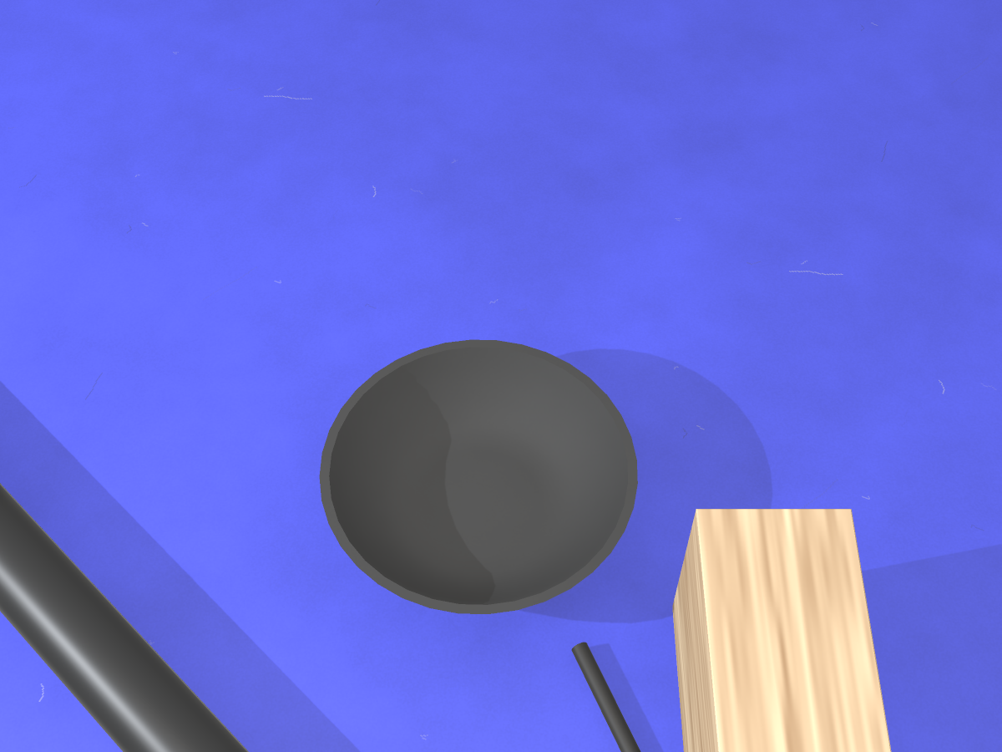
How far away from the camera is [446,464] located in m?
0.458

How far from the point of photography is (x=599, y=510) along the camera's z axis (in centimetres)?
43.7

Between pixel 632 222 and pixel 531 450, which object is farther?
pixel 632 222

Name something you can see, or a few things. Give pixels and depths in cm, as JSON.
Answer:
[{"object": "bowl", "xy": [478, 476], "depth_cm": 45.5}]

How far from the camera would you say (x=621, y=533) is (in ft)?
1.375

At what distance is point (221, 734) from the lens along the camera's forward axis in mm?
388

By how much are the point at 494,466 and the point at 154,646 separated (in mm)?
120

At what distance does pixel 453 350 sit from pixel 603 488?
0.067m

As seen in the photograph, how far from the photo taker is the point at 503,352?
45.8 cm

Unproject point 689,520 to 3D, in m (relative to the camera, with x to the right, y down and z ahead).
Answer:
(0.061, 0.046, 0.451)

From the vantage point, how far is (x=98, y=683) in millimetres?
394

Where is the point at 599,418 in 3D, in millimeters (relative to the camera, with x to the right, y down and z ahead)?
(31, 13, 448)

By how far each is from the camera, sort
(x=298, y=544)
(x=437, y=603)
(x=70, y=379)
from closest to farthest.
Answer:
1. (x=437, y=603)
2. (x=298, y=544)
3. (x=70, y=379)

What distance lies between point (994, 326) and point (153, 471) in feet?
0.970

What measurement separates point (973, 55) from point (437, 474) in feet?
0.965

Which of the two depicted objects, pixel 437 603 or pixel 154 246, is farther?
pixel 154 246

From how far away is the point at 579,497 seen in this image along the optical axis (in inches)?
17.60

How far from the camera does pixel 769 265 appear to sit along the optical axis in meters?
0.511
